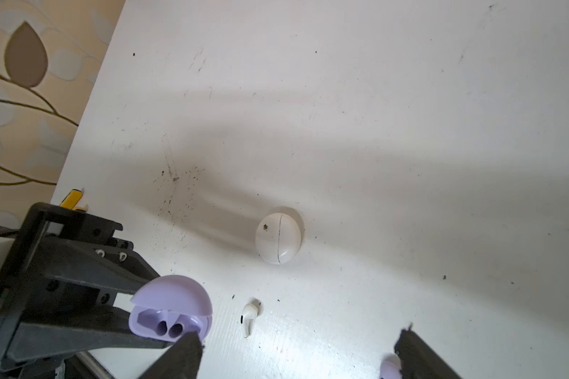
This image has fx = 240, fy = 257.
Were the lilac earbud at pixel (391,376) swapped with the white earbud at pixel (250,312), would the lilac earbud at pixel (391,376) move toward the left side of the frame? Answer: yes
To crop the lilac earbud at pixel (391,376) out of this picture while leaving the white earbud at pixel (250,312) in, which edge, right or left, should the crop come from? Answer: right
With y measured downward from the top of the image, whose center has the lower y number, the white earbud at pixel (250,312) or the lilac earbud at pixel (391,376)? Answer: the white earbud
